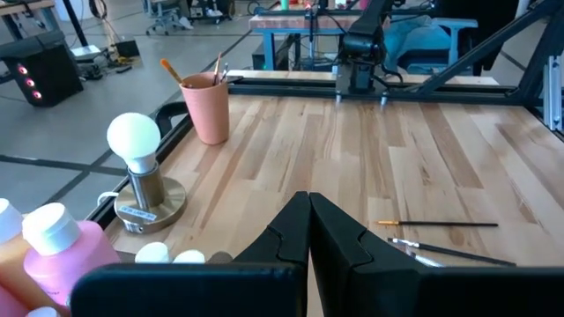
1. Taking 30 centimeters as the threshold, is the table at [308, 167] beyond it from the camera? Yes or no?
yes
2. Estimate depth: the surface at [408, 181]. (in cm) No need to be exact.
46 centimeters
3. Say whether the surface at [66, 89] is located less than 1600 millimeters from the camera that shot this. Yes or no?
no
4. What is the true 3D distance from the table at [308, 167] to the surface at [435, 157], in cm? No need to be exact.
23 centimeters
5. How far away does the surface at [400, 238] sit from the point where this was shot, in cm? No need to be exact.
37 centimeters
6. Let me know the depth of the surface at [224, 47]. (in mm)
4106 millimeters
